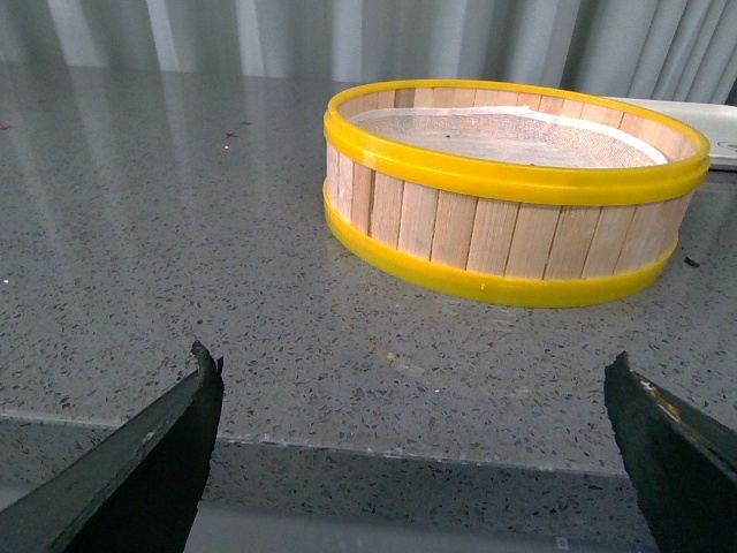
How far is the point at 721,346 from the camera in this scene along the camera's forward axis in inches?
7.87

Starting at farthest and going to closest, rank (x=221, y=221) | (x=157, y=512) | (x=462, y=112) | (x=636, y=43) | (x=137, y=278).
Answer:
(x=636, y=43) → (x=462, y=112) → (x=221, y=221) → (x=137, y=278) → (x=157, y=512)

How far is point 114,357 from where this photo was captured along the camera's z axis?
0.179 meters

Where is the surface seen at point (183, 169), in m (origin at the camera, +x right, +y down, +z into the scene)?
(-0.146, -0.090, 0.362)

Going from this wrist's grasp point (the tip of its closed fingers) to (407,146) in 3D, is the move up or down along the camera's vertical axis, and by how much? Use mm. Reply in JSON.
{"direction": "up", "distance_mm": 82}

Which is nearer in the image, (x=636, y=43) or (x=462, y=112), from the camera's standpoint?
(x=462, y=112)

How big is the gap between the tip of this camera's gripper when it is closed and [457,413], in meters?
0.069

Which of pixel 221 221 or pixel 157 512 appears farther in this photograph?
pixel 221 221

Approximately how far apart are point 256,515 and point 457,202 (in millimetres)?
147

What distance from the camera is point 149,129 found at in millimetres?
457

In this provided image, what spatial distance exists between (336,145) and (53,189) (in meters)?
0.220

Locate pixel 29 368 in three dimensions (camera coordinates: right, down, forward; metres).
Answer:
(-0.128, 0.032, 0.172)

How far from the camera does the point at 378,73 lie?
0.735 m

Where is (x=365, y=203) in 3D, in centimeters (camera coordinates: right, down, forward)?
(-0.1, -4.0, 23.1)

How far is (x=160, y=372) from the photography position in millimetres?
173

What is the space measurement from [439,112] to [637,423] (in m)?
0.329

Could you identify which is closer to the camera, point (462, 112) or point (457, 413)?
point (457, 413)

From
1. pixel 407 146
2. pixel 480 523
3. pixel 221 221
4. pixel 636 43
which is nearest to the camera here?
pixel 480 523

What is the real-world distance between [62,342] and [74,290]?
41 millimetres

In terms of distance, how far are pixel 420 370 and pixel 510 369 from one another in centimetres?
3.6

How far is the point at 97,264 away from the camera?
0.237 m

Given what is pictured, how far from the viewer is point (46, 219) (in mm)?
280

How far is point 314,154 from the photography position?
40.7 centimetres

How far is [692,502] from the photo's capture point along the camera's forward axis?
0.076 m

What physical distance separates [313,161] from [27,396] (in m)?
0.282

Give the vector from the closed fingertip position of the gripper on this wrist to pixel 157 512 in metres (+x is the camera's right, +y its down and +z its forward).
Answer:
(-0.043, 0.016, -0.027)

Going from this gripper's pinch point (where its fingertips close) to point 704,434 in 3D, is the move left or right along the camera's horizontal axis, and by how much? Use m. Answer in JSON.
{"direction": "right", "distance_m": 0.047}
